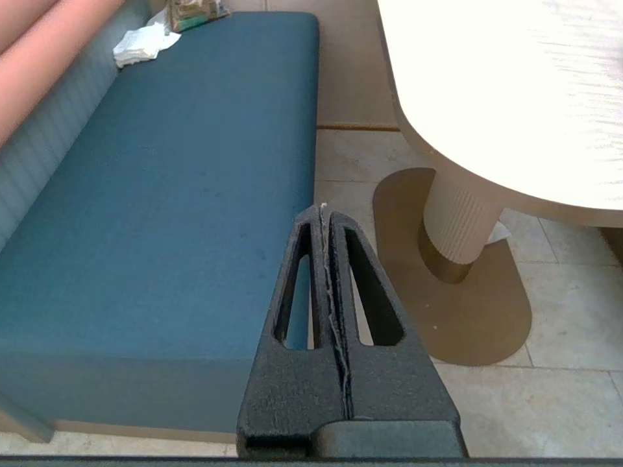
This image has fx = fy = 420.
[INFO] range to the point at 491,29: 576 mm
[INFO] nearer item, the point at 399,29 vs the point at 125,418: The point at 399,29
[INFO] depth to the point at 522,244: 1382 mm
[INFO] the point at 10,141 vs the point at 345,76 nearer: The point at 10,141
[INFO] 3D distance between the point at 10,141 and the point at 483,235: 1036 mm
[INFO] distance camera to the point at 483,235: 1096 mm
